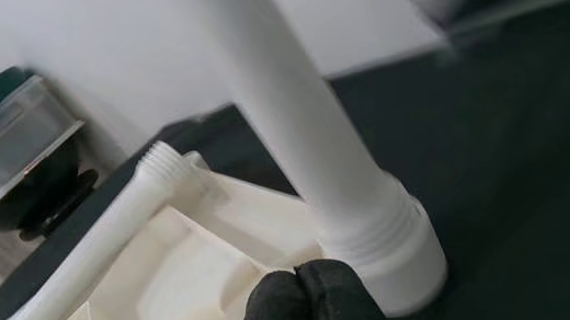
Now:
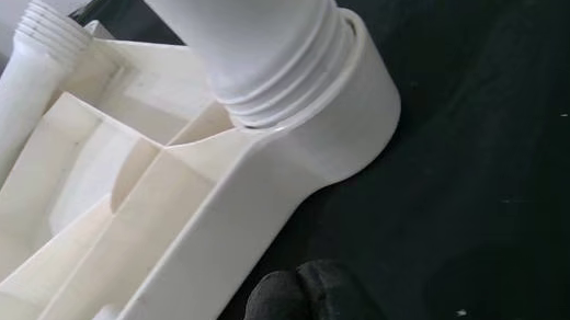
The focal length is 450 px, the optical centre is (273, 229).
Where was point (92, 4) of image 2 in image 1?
[204, 117]
